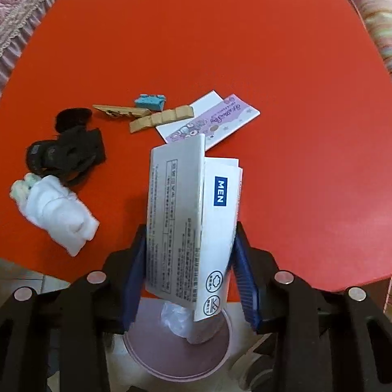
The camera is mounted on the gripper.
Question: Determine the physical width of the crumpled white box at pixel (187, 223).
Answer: 3.8 cm, roughly.

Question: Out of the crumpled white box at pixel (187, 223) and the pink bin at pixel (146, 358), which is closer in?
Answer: The crumpled white box is closer.

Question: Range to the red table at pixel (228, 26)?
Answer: 25.3 cm.

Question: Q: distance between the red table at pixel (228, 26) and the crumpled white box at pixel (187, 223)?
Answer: Close to 25.0 cm.

